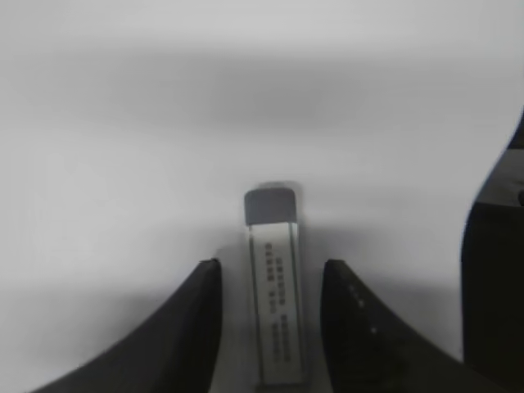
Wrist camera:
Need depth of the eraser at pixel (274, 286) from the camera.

approx. 120 millimeters

